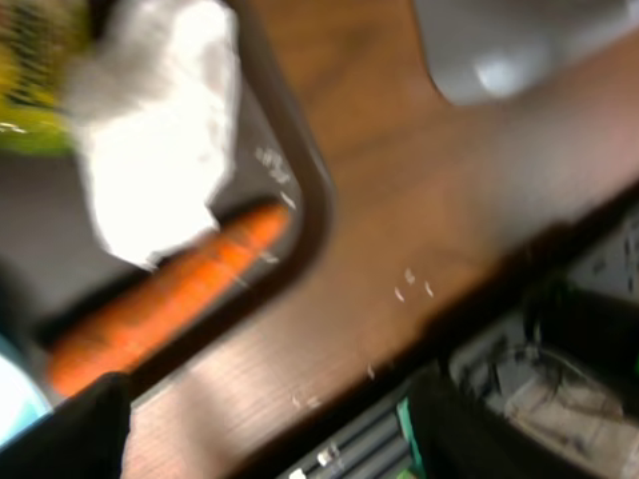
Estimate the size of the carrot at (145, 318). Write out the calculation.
True span: about 13.8 cm
Edge pixels: (51, 382), (286, 225)
Apparent span = sqrt((286 - 51)^2 + (382 - 225)^2) = 283 px
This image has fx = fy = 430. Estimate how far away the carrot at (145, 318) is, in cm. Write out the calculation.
Depth = focal length * true span / apparent span = 430 * 13.8 / 283 = 21.0 cm
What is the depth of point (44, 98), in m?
0.173
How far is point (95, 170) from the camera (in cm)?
18.3
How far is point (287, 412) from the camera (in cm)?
26.7
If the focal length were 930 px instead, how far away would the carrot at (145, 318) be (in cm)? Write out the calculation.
Depth = focal length * true span / apparent span = 930 * 13.8 / 283 = 45.3 cm
